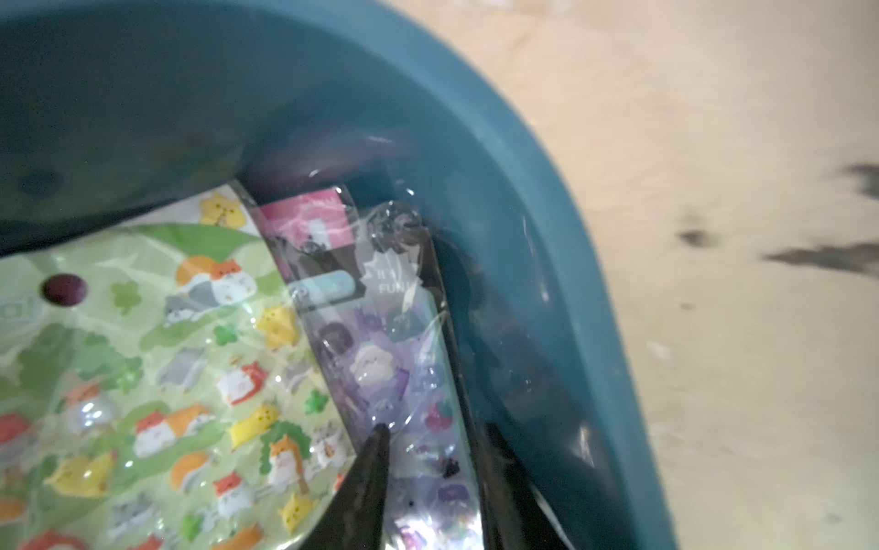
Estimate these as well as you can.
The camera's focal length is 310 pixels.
Is the TCP nearer the green sheet located at <142, 381> or the lilac sheet located at <395, 371>?
the lilac sheet

